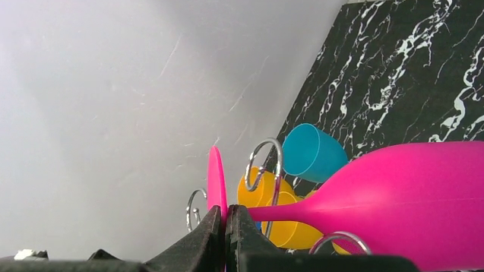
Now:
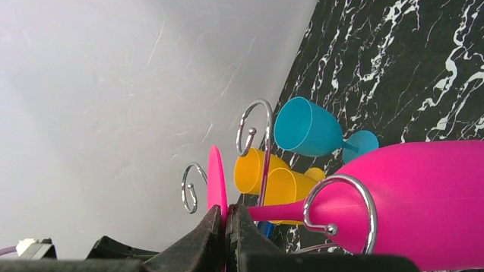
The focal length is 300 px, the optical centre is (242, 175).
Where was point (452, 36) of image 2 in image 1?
[462, 76]
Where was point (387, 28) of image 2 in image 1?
[399, 60]
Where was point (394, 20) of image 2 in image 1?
[406, 53]
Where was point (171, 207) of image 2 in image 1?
[171, 216]
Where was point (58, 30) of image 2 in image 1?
[76, 38]
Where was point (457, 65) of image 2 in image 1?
[465, 105]
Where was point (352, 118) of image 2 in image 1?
[358, 146]
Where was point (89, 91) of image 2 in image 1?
[101, 98]
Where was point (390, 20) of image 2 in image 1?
[402, 53]
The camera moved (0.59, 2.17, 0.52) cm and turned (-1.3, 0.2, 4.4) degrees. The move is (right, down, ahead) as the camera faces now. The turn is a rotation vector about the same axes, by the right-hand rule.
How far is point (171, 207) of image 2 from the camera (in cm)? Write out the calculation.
In image 1: (171, 216)
Lens distortion: small
Corrected for the turn = (171, 216) rotated by (1.3, -0.2, -4.4) degrees = (173, 214)
Disparity in y = 214 - 207 = 7 px, too small to triangulate
Estimated depth ≈ 82.1 cm
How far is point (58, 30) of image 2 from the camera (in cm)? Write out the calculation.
In image 1: (76, 38)
Lens distortion: small
Corrected for the turn = (76, 38) rotated by (1.3, -0.2, -4.4) degrees = (63, 43)
Disparity in y = 43 - 30 = 13 px
Pixels from centre = 43 - 175 = -132 px
Depth = (focal length · move down - pixels from centre · move ahead) / disparity = (300 · 2.17 - (-132) · 0.52) / 13 = (651 - (-68.64)) / 13 = 719.64 / 13 = 55.4 cm
